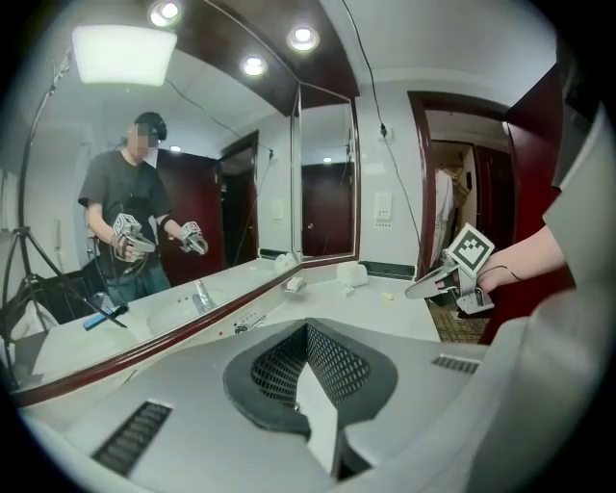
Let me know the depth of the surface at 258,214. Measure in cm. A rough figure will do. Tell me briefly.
Somewhere near 120 centimeters.
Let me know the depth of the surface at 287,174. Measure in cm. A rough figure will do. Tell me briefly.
Somewhere near 101 centimeters.
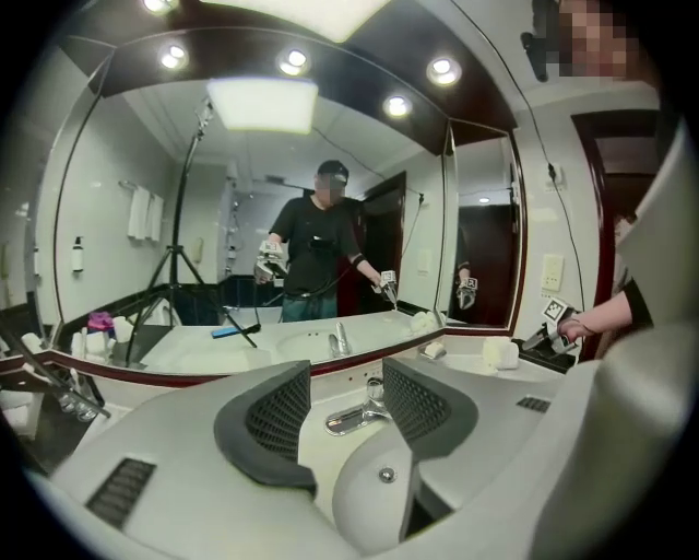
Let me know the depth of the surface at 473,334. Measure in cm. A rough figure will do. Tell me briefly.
Somewhere near 61 centimeters.
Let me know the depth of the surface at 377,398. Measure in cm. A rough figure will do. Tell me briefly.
Somewhere near 34 centimeters.
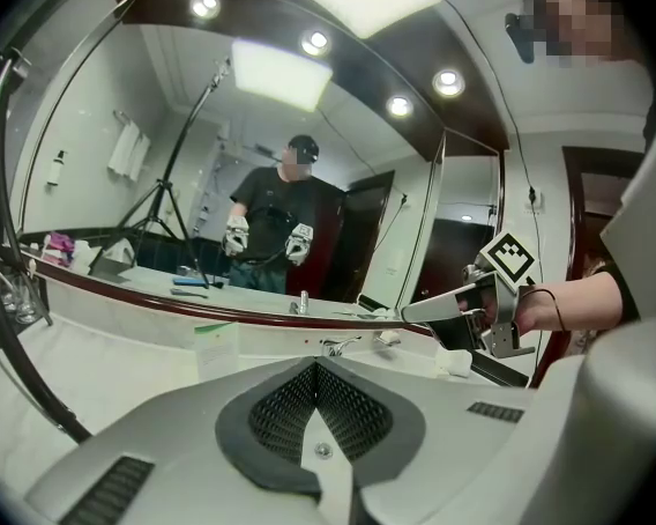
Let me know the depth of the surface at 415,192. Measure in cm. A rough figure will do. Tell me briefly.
Somewhere near 115 centimeters.
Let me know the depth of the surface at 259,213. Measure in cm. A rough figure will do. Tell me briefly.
Somewhere near 93 centimeters.
